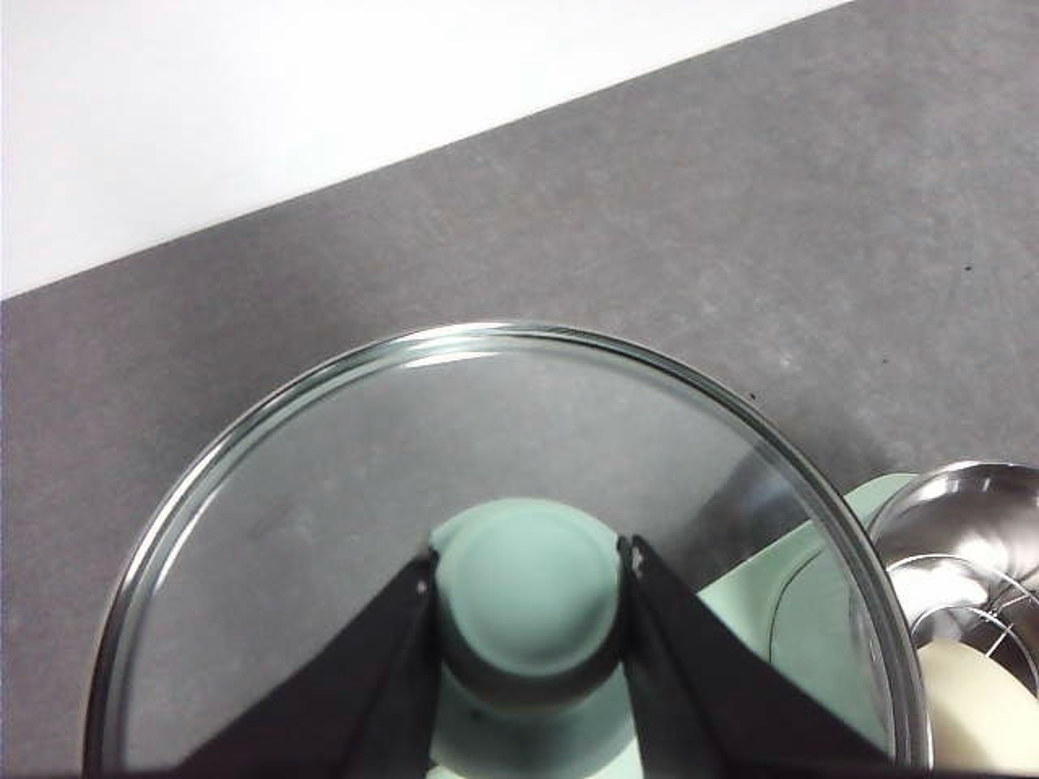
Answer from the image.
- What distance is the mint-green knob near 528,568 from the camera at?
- 4.2 inches
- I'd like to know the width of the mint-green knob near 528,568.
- 1.0 inches
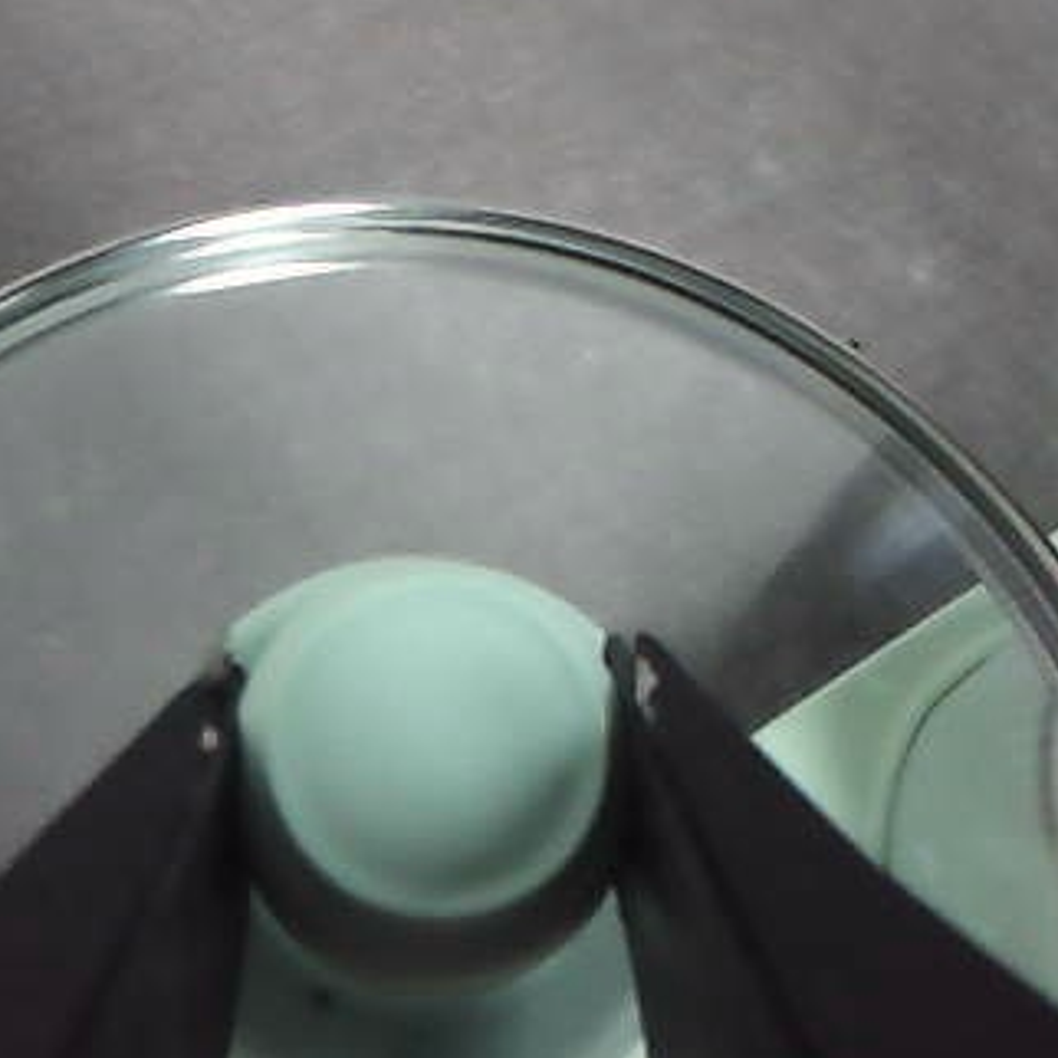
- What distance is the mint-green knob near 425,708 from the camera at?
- 4.3 inches
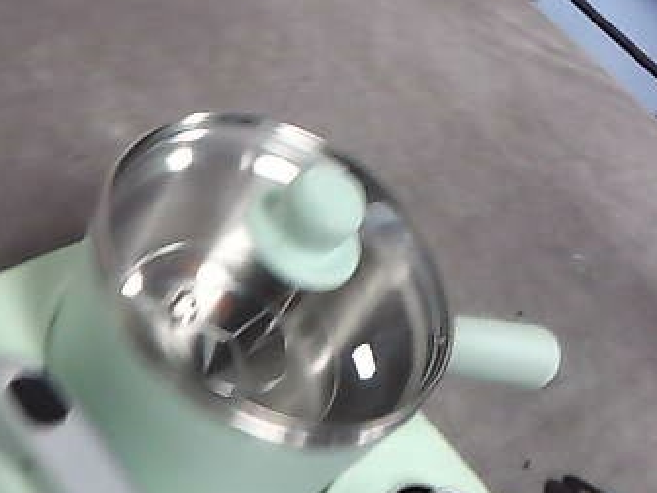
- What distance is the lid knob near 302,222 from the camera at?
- 13.1 inches
